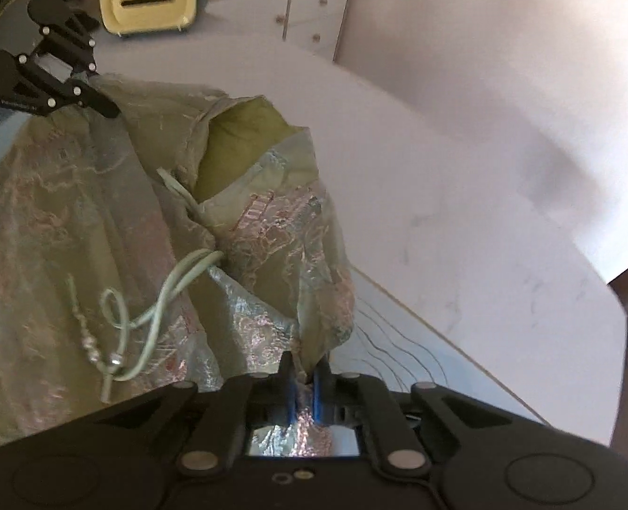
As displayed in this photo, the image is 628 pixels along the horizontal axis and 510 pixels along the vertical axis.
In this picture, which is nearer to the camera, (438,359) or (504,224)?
(438,359)

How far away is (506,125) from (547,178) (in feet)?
0.661

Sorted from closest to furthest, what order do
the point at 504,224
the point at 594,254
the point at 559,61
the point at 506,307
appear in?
1. the point at 506,307
2. the point at 504,224
3. the point at 559,61
4. the point at 594,254

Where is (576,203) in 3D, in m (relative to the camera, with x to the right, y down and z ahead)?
(0.800, -0.175, 0.843)

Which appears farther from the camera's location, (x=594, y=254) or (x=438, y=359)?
(x=594, y=254)

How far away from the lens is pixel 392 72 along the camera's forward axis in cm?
98.6

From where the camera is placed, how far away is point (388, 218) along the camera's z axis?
13.32 inches

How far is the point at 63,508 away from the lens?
0.037 m

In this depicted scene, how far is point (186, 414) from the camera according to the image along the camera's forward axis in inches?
2.98

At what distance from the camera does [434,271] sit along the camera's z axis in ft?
1.039

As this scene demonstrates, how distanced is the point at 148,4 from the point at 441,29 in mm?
769

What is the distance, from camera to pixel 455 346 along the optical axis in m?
0.281

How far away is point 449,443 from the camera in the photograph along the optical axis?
0.204 ft

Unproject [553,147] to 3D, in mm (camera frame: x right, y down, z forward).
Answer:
(686, -323, 803)

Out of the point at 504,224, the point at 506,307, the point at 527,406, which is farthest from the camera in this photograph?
the point at 504,224

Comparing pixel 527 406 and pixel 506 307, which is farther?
pixel 506 307

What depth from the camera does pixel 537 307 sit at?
0.321 meters

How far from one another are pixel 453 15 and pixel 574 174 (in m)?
0.565

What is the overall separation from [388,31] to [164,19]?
71.3 cm

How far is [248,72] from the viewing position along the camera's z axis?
0.437 meters

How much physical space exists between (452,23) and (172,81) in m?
0.790

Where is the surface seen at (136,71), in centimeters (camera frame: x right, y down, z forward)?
(-25.5, -27.4, 41.4)

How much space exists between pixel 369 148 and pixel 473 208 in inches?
5.41
